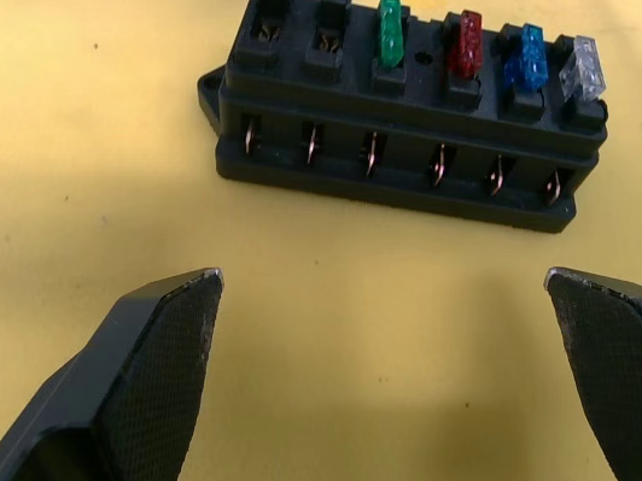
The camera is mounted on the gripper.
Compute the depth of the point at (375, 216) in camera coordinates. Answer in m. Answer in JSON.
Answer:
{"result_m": 0.126}
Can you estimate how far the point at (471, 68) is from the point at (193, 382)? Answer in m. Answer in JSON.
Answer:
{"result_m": 0.088}
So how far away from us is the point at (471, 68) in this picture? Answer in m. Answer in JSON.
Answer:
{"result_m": 0.107}
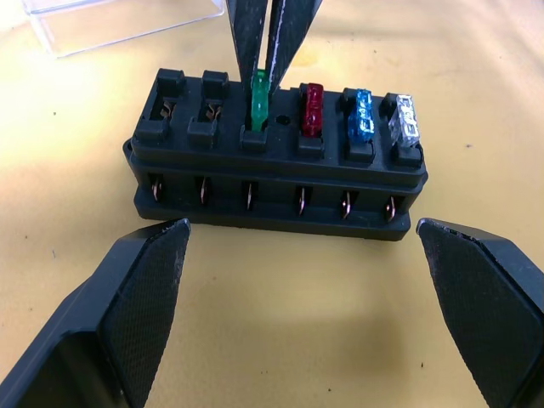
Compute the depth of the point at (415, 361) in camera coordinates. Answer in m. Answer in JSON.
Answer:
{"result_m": 0.101}
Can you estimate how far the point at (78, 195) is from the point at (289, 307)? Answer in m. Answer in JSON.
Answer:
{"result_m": 0.086}
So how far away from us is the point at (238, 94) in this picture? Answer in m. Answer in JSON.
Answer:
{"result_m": 0.118}
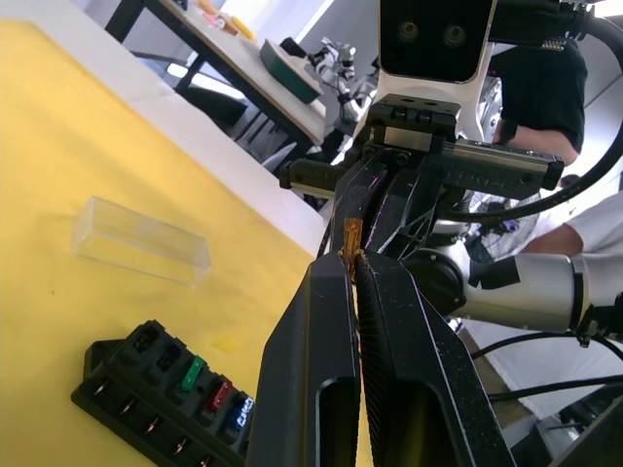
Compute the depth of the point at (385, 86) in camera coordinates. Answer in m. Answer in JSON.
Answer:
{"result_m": 0.159}
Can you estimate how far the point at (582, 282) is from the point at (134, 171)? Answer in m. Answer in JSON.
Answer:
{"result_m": 0.410}
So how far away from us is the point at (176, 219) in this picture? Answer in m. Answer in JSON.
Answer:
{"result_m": 0.361}
